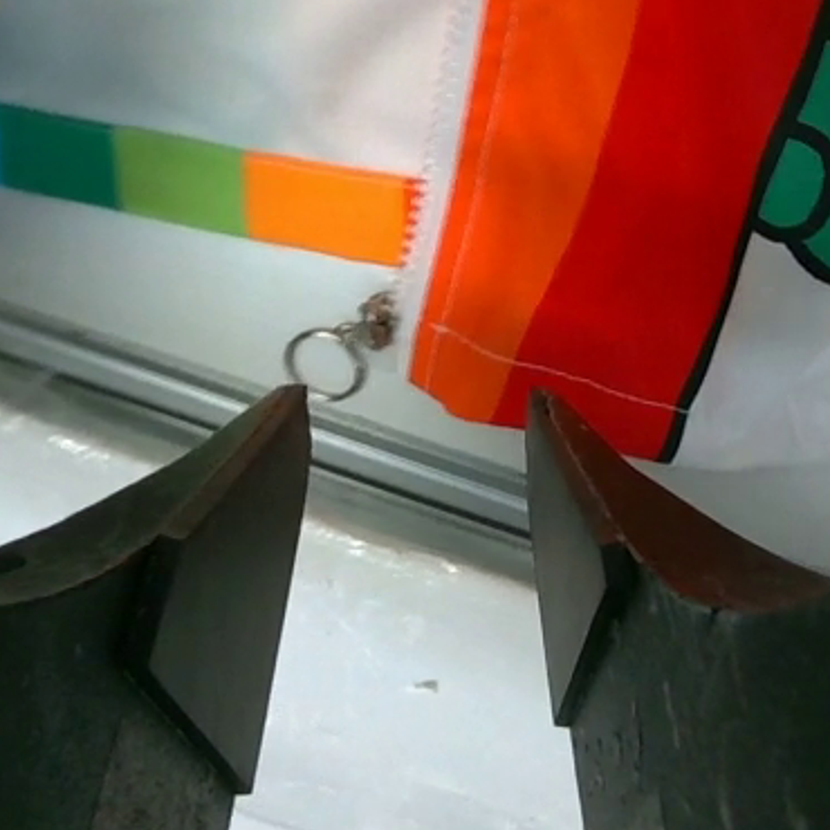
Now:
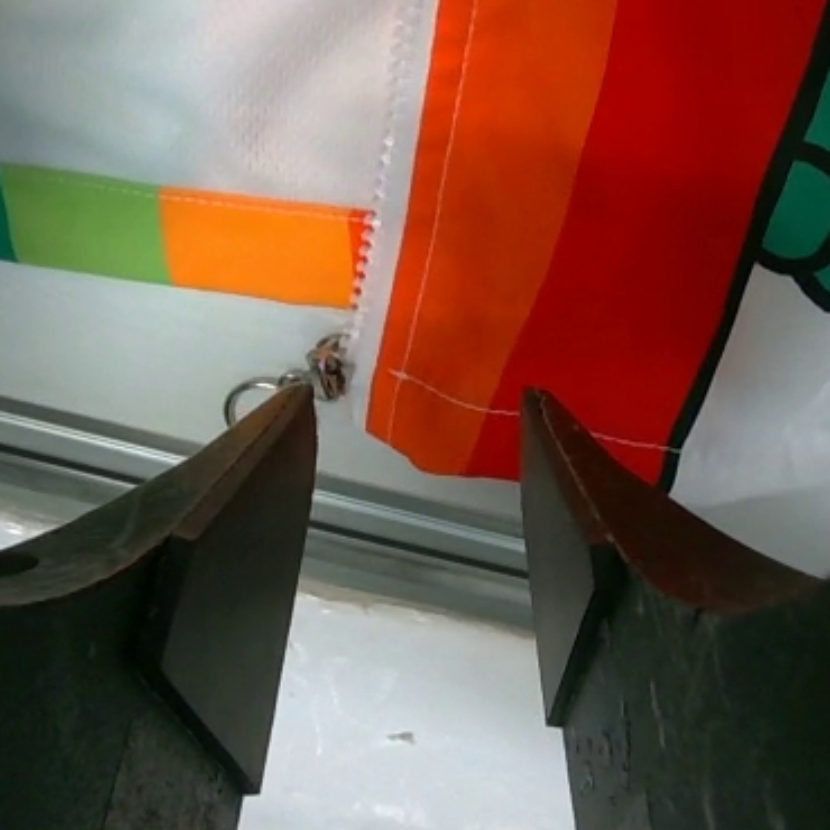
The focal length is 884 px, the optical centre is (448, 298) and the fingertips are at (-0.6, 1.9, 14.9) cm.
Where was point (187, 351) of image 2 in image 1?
[258, 298]
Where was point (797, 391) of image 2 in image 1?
[796, 358]
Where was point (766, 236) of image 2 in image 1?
[761, 207]
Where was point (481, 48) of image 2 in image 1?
[520, 37]
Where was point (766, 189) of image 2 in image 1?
[762, 167]
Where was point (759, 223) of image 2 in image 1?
[756, 196]
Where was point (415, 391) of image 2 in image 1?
[452, 343]
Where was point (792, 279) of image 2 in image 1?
[786, 246]
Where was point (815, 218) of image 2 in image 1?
[804, 190]
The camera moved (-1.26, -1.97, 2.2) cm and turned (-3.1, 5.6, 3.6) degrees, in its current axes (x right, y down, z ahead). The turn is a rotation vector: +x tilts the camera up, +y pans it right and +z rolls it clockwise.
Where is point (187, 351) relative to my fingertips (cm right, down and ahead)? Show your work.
Same point in image 1: (258, 298)
Lens distortion: small
Corrected for the turn = (258, 298) rotated by (3.1, -5.6, -3.6) degrees = (164, 265)
Shift in y = 265 - 351 = -86 px
Pixels from centre = 265 - 298 = -33 px
Depth = (focal length * move down - pixels from centre * move ahead) / shift = (884 * (-1.97) - (-33) * 2.2) / (-86) = (-1741.48 - (-72.6)) / (-86) = -1668.88 / (-86) = 19.4 cm
Right of the camera = (x - centre x) * depth / focal length = (187 - 448) * 19.4 / 884 = -5.7 cm
Down from the camera = (y - centre y) * depth / focal length = (351 - 298) * 19.4 / 884 = 1.2 cm
Offset = (right, down, depth) - fingertips = (-5.7, 1.2, 19.4) - (-0.6, 1.9, 14.9) = (-5.1, -0.7, 4.5) cm
Is that point where the fingertips would close? no
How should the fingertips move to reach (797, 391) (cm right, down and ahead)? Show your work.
Same point in image 1: (796, 358)
Lens distortion: small
Corrected for the turn = (796, 358) rotated by (3.1, -5.6, -3.6) degrees = (701, 290)
Shift in y = 290 - 391 = -101 px
Pixels from centre = 290 - 298 = -8 px
Depth = (focal length * move down - pixels from centre * move ahead) / shift = (884 * (-1.97) - (-8) * 2.2) / (-101) = (-1741.48 - (-17.6)) / (-101) = -1723.88 / (-101) = 17.1 cm
Right of the camera = (x - centre x) * depth / focal length = (797 - 448) * 17.1 / 884 = 6.8 cm
Down from the camera = (y - centre y) * depth / focal length = (391 - 298) * 17.1 / 884 = 1.8 cm
Offset = (right, down, depth) - fingertips = (6.8, 1.8, 17.1) - (-0.6, 1.9, 14.9) = (7.4, -0.1, 2.2) cm
Is that point where the fingertips would close? no
